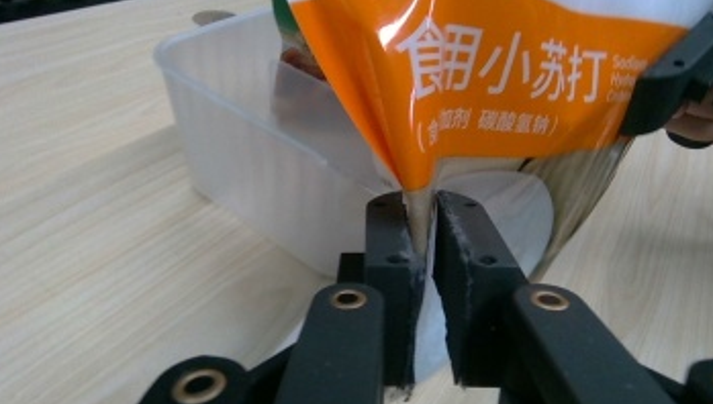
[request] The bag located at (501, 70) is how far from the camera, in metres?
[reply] 0.112m.
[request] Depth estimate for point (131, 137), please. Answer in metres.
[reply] 0.313m.
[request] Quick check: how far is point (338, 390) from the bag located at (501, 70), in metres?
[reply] 0.091m.
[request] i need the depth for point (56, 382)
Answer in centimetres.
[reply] 19.6cm.
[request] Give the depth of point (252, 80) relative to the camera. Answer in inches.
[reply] 11.9in.
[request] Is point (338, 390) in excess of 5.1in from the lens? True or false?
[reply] False.
